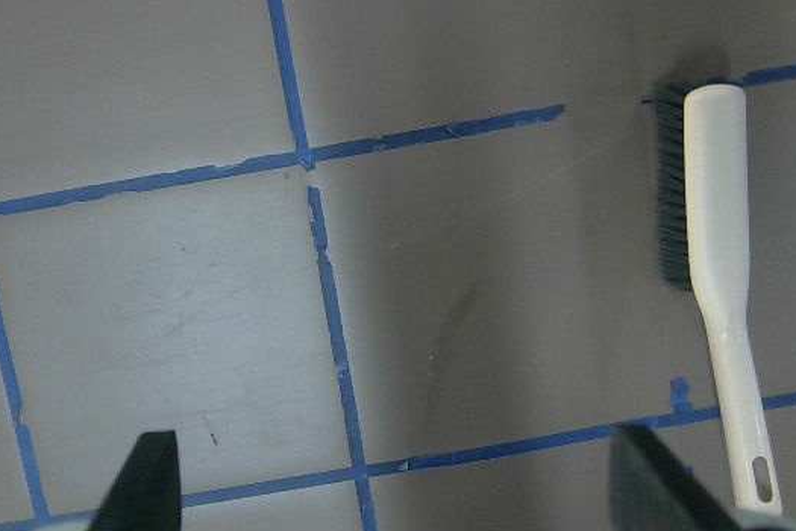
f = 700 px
How long is the brush handle located at (743, 417) in actual size? 0.131 m
